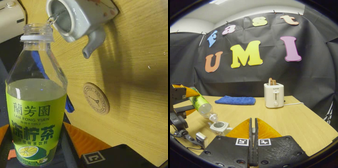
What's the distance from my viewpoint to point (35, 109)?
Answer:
Point (35, 109) sits about 8.8 centimeters away.
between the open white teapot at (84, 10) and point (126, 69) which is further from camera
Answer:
That's point (126, 69).
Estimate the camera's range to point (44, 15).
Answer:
That's 26.9 centimeters.
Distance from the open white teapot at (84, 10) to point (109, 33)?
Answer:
About 7.9 centimeters.
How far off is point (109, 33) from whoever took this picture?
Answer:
Point (109, 33) sits about 17.0 centimeters away.
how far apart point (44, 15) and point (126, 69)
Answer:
Roughly 26.0 centimeters.
